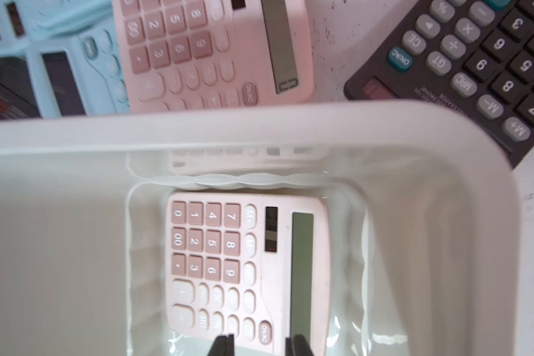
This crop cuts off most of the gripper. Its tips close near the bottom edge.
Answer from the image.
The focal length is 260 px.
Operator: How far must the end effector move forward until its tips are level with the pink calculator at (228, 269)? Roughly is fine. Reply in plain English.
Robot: Close to 10 cm.
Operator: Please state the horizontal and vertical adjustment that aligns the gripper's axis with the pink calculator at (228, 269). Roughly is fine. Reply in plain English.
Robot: You'd move 3 cm to the left and 5 cm down.
